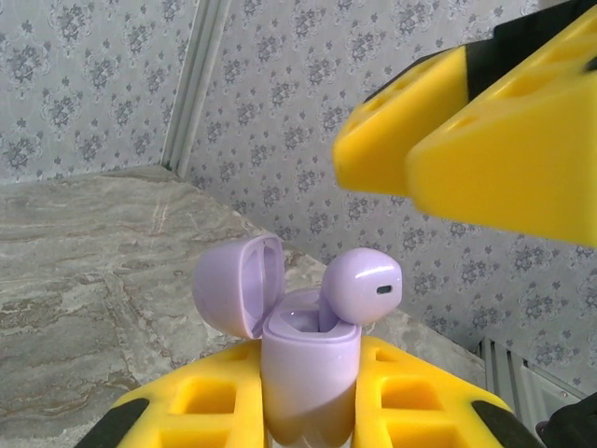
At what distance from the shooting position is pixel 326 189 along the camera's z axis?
2.331 ft

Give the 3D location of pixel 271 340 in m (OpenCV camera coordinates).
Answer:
(-0.004, 0.020, 0.064)

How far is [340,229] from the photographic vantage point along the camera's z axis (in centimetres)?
71.8

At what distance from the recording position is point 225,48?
2.380 ft

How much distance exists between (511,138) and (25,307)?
1.430ft

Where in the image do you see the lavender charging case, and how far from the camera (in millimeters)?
[310, 374], 63 millimeters

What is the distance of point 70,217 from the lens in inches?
19.89

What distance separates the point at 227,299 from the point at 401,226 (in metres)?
0.632

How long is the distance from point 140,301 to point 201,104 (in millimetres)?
495

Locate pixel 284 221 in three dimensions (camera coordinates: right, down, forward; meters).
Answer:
(-0.026, -0.005, 0.765)

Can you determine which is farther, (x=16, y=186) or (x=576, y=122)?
(x=16, y=186)

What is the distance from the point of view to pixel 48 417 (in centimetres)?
28.3

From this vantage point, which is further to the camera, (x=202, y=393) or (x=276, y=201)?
(x=276, y=201)

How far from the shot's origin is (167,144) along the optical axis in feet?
2.631

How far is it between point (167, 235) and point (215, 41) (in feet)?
1.373

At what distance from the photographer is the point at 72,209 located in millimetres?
521

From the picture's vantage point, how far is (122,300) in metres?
0.413

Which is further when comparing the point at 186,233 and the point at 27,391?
the point at 186,233
